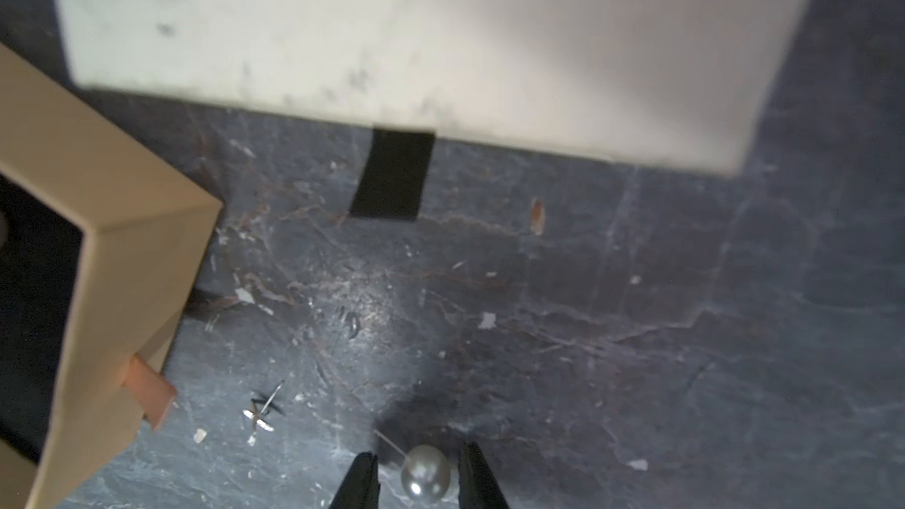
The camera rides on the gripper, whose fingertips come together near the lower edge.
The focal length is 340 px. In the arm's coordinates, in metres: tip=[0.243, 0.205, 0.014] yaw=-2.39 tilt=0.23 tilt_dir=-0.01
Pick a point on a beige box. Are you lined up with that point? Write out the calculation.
Beige box: at (143, 215)
Where the gripper would land: (416, 480)
Gap right in the image ≈ -0.048 m
Gap up in the image ≈ 0.069 m
Image right, in the arm's axes = (cos(yaw), sin(yaw)) = (cos(-2.39), sin(-2.39)) = (-0.731, -0.683)
Image up, in the arm's axes = (-sin(yaw), cos(yaw)) = (0.683, -0.731)
Move = gap right × image right + gap up × image up = -0.048 × (-0.731, -0.683) + 0.069 × (0.683, -0.731) = (0.082, -0.018) m
New position = tip + move = (0.243, 0.205) + (0.082, -0.018) = (0.325, 0.187) m
Distance to move = √(0.082² + (-0.018)²) = 0.084 m
Lined up (within 0.02 m)? 0.084 ≥ 0.02, so no
